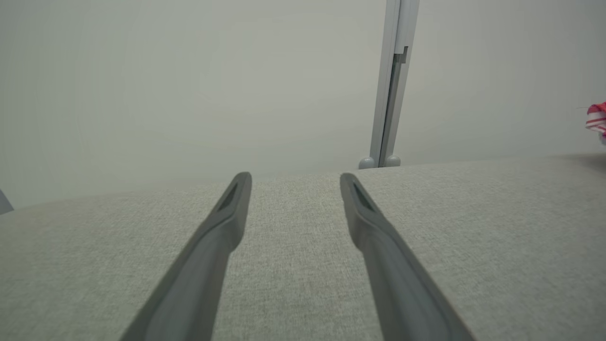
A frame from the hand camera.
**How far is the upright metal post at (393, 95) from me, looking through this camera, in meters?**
about 0.561 meters

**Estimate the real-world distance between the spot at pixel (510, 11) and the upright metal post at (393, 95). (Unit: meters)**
about 0.306 meters

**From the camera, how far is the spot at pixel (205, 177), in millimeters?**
about 597 millimeters

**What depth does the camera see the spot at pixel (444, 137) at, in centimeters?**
about 61.6 centimeters

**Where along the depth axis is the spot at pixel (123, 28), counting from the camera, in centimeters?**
about 43.4 centimeters

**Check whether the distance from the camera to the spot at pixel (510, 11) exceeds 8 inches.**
yes

